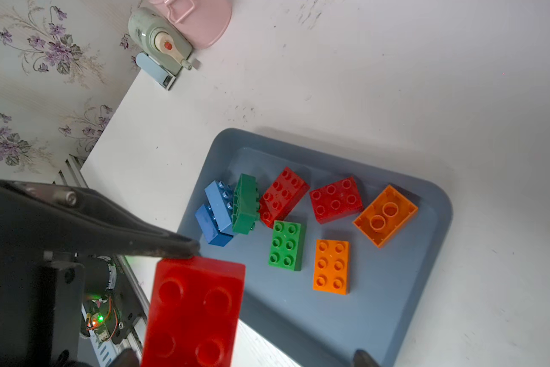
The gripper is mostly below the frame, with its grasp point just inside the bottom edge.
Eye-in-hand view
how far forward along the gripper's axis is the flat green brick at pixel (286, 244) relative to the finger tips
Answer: 20.1 centimeters
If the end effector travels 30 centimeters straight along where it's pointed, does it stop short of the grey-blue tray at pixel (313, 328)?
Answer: no
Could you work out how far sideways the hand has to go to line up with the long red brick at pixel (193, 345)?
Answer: left: 1.7 centimeters
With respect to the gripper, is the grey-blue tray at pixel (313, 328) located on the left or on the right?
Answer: right
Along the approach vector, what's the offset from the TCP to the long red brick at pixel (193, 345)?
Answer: 1.0 centimeters
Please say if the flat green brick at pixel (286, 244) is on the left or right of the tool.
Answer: right
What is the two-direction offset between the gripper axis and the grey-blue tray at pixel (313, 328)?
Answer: right: 7.9 centimeters, then down: 15.7 centimeters
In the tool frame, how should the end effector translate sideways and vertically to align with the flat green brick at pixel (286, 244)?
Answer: right: 5.3 centimeters, then down: 9.2 centimeters
